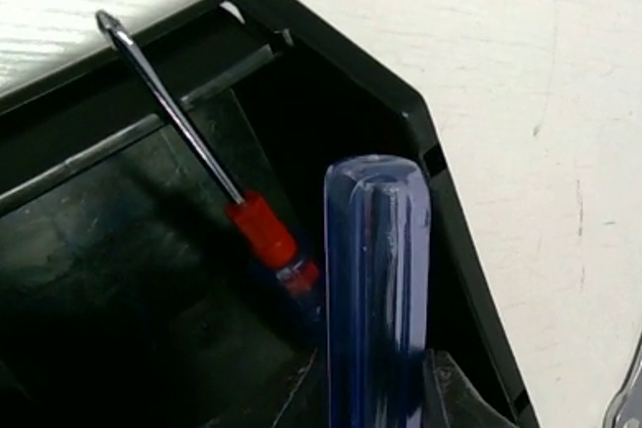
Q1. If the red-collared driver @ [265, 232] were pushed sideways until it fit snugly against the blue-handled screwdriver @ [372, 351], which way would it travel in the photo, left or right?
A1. Right

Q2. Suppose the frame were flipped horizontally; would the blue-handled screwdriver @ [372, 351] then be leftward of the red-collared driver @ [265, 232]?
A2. Yes

